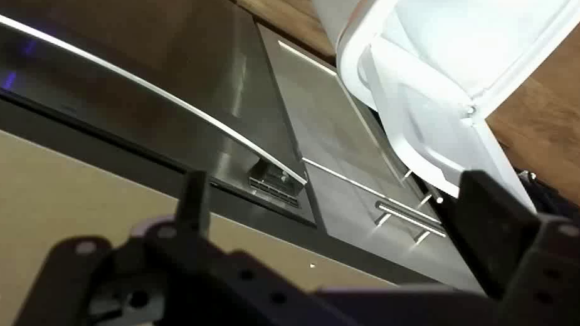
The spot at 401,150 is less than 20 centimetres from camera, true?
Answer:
no
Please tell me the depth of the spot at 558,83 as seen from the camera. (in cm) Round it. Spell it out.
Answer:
one hundred fifty-nine centimetres
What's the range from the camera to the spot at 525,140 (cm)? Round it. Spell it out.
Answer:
one hundred seventy-one centimetres
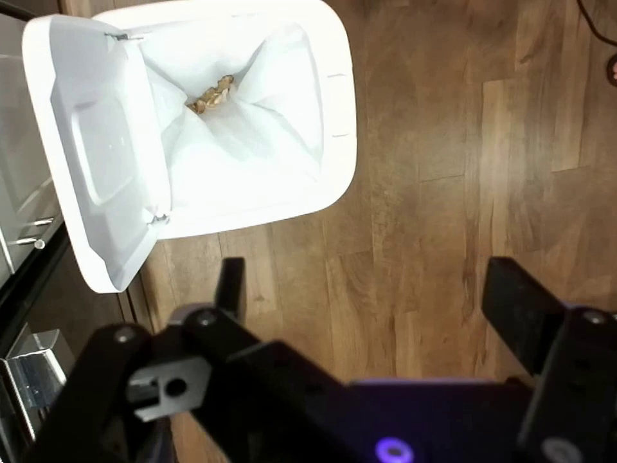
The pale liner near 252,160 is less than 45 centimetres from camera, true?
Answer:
no
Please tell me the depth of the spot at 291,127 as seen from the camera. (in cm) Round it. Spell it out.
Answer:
eighty-three centimetres
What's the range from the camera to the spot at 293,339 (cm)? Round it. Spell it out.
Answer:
one hundred forty-eight centimetres
